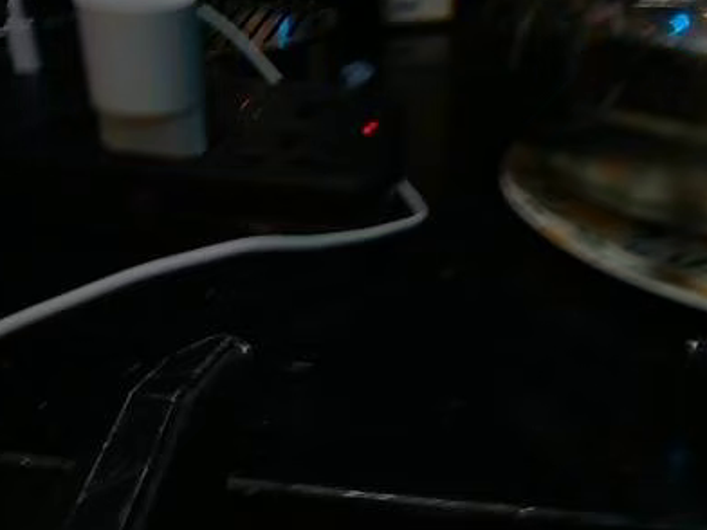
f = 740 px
> Checking: how far is the surface at (449,20) from my camera right now, in inches? A rough figure will do.
23 inches
> Is the surface at (325,485) farther from the camera than the surface at (228,100), or is it the other way around?
the surface at (228,100)
> In this picture, how far from the camera is the surface at (146,191), in inches? A rough figure will do.
10 inches
> Estimate how far from the lens the surface at (348,154) is. Measure in inches. A rough figure will do.
10 inches
> distance camera the surface at (100,109)
Measure in inches. A rough figure will do.
10 inches
> Measure the straight-line distance from the surface at (348,154) to the surface at (146,191). Measure in inches. A rough figure will do.
3 inches
> Give me the range from the camera to the surface at (101,103). Measure in inches. A rough figure will do.
10 inches
